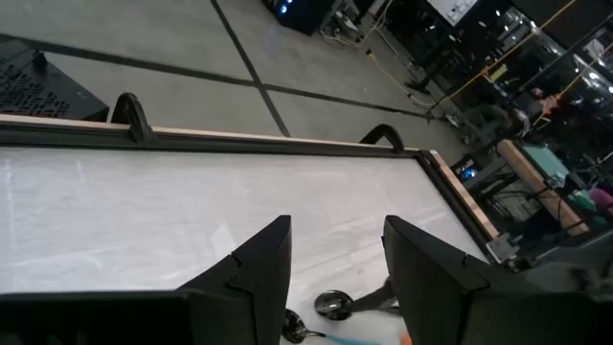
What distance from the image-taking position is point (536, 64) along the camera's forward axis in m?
3.603

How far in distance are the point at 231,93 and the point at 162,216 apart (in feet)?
6.039

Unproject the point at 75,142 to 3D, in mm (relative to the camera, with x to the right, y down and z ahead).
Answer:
(-253, -36, 331)

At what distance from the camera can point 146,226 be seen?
12.89 inches

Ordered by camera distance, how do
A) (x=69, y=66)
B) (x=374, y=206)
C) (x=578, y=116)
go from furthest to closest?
1. (x=578, y=116)
2. (x=69, y=66)
3. (x=374, y=206)

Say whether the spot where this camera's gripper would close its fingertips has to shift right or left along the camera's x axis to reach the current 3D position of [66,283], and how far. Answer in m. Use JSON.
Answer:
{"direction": "left", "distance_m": 0.216}

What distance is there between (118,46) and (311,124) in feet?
4.337

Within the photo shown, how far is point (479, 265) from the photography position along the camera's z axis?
2.70 inches

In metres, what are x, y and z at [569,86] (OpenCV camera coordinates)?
(2.944, -1.006, 3.481)

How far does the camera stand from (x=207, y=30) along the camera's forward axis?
2397 mm

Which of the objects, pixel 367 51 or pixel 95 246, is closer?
pixel 95 246

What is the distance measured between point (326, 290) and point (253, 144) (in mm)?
244

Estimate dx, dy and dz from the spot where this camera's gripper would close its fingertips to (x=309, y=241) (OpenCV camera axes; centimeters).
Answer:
(-1.0, 7.6, 34.1)

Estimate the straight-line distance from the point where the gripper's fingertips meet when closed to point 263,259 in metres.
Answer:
0.043

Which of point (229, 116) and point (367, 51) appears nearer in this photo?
point (229, 116)

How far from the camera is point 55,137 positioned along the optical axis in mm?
318

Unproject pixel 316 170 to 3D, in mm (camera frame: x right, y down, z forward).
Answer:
(12, -10, 565)

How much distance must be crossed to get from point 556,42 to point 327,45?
2.754 meters

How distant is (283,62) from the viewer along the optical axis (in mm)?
2795

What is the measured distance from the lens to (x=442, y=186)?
0.836 meters

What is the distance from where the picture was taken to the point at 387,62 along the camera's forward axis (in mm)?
4786

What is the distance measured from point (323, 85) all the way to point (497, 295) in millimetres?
3040

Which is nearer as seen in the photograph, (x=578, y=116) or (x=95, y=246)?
(x=95, y=246)

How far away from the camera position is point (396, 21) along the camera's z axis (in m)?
5.349

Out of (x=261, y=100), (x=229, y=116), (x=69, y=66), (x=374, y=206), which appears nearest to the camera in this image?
(x=374, y=206)

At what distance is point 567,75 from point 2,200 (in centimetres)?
468.8

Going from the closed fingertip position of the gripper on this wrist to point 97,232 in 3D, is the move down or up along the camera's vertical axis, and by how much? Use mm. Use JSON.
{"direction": "down", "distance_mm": 36}
